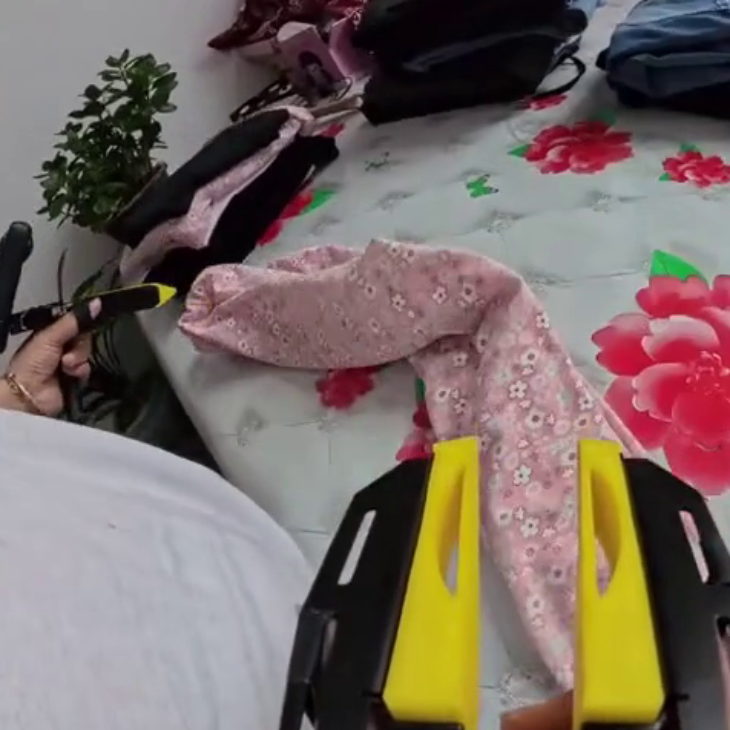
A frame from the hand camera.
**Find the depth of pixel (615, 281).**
11.6 in

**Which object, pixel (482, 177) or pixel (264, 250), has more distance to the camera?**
pixel (264, 250)

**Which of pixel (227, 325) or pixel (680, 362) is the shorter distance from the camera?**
pixel (680, 362)

